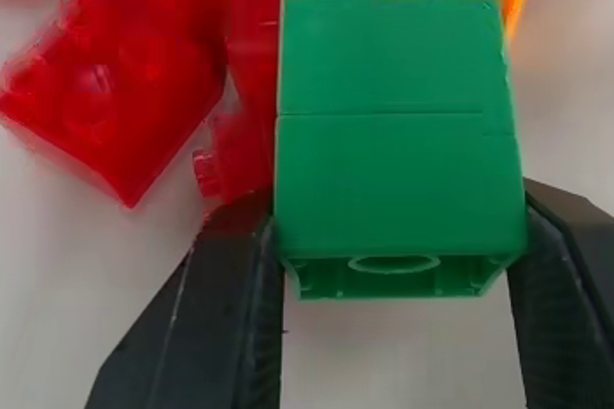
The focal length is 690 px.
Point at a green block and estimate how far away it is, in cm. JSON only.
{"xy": [399, 201], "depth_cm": 8.3}
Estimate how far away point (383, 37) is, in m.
0.09
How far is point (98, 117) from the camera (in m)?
0.13
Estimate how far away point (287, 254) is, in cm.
8.2
